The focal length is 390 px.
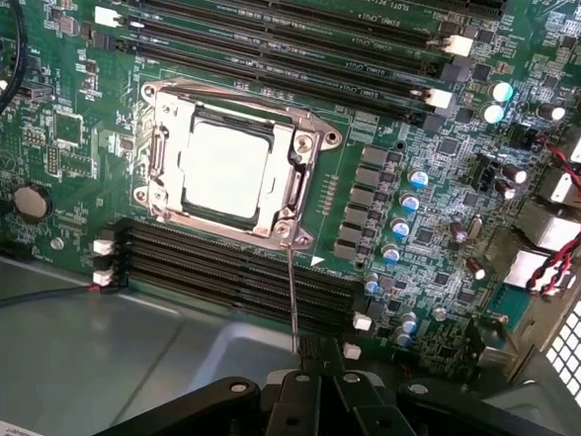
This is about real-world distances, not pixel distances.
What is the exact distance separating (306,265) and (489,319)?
0.341 ft

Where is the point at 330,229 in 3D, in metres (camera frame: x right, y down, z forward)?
(0.021, 0.006, 0.207)

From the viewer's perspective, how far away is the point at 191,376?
0.193 metres

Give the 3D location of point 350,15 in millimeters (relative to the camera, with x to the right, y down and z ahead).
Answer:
(26, -88, 171)

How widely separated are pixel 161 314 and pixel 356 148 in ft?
0.481

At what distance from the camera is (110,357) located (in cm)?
19.1

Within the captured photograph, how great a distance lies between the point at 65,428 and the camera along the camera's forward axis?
153 mm

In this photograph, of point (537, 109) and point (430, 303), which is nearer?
point (537, 109)

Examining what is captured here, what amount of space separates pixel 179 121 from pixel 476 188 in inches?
5.75

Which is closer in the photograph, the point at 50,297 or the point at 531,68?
the point at 531,68

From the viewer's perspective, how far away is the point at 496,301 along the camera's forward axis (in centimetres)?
20.3

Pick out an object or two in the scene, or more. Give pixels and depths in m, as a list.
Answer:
- cpu (228,166): 0.196 m
- green motherboard (61,127): 0.212 m
- grey metal panel (123,363): 0.190 m
- thin metal rod (291,294): 0.221 m

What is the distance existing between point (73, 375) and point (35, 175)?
12.0 centimetres

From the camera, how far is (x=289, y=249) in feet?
0.696

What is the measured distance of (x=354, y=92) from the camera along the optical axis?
0.181 metres

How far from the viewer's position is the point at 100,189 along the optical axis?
8.71 inches

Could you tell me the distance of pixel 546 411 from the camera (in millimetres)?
153
